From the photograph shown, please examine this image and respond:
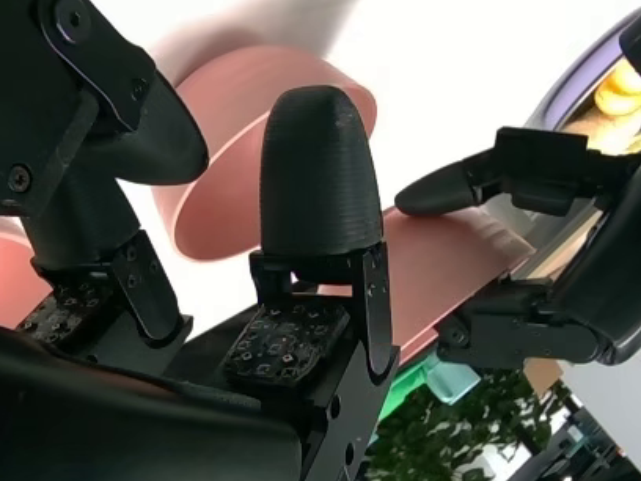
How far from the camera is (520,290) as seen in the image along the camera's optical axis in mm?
271

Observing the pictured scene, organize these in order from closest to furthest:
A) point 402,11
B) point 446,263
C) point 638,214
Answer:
1. point 638,214
2. point 446,263
3. point 402,11

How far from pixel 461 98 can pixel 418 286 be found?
0.31m

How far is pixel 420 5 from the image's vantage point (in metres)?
0.38

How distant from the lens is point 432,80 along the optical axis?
0.48 metres

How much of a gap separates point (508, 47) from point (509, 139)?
0.28 meters

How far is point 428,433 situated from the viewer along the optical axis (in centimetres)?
362.8

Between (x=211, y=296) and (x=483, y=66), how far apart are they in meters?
0.30

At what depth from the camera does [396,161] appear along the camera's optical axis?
0.57 m

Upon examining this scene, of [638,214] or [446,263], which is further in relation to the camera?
[446,263]

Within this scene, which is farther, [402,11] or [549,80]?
[549,80]

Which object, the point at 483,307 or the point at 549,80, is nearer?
the point at 483,307

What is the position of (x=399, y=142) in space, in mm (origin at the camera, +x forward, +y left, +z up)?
(537, -68, 84)

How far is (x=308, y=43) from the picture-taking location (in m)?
0.34

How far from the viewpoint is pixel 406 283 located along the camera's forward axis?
0.943 feet

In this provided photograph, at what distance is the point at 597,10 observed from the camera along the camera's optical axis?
23.41 inches

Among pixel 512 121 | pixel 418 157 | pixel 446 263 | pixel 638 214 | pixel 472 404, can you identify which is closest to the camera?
pixel 638 214

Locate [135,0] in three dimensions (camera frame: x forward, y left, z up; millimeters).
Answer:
(244, 72, 93)

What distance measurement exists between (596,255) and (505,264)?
4.4 cm

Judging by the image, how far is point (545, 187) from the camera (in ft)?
0.91

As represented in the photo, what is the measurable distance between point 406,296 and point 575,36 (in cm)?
45.3

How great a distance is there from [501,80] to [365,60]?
237 mm

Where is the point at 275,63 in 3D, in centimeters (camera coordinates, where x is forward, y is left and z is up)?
(27.5, 2.0, 7.7)
